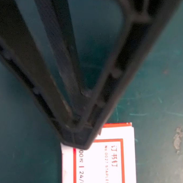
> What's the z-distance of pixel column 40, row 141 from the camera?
4.3 inches
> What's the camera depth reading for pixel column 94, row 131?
3.1 inches
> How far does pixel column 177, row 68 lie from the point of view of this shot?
4.3 inches
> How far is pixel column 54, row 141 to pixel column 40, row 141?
0.4 inches
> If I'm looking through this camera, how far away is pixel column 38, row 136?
4.3 inches
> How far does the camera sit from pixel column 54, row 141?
4.2 inches
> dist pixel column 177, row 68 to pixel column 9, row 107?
4.2 inches
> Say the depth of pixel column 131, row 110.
4.2 inches
